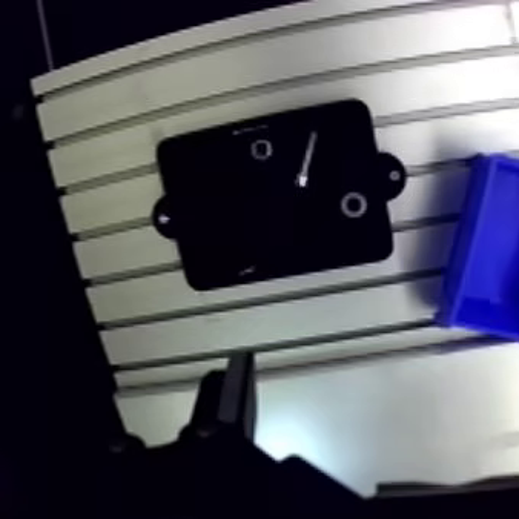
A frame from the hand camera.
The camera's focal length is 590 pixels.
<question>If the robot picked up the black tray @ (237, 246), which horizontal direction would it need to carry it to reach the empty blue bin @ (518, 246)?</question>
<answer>right</answer>
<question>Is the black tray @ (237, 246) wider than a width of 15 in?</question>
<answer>no</answer>
